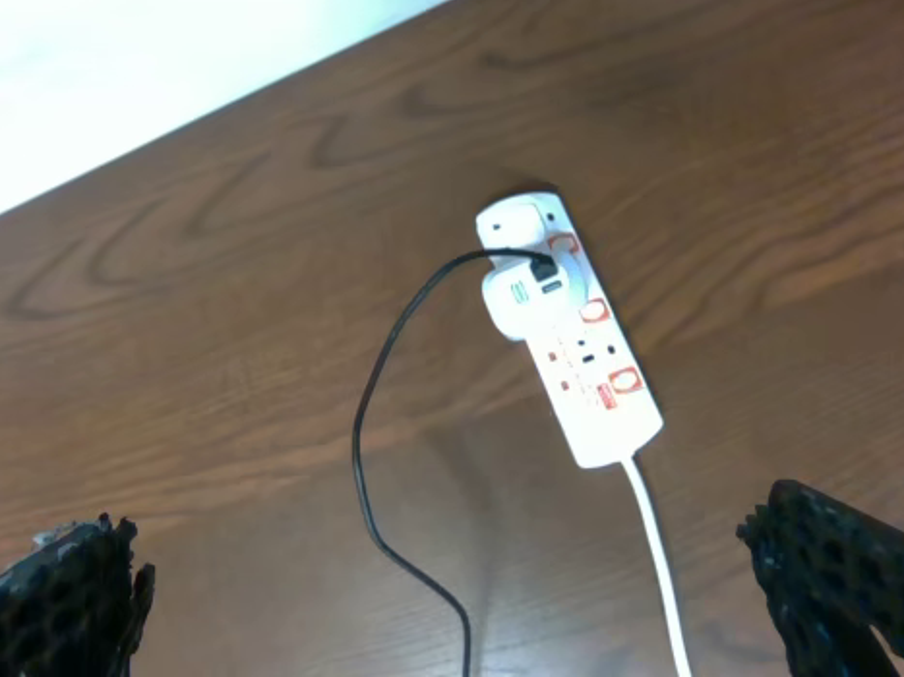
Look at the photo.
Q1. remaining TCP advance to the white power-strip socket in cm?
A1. 32.1 cm

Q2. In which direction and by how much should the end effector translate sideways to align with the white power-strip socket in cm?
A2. 11.9 cm to the right

